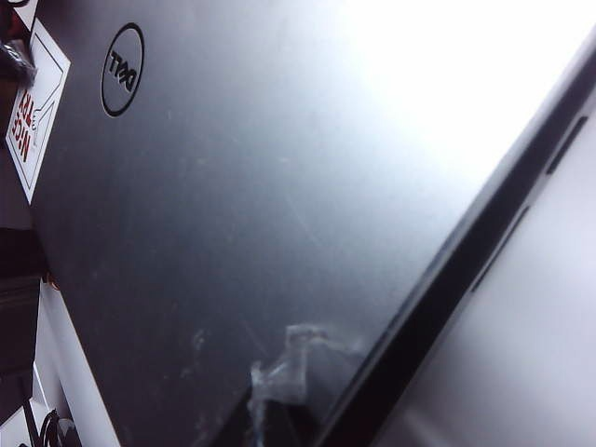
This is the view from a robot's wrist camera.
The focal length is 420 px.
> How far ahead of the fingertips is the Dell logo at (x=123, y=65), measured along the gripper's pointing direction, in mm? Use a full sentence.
Ignoring sideways offset, the Dell logo at (x=123, y=65) is ahead of the fingertips along the gripper's pointing direction by 146 mm.
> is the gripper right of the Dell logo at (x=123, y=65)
yep
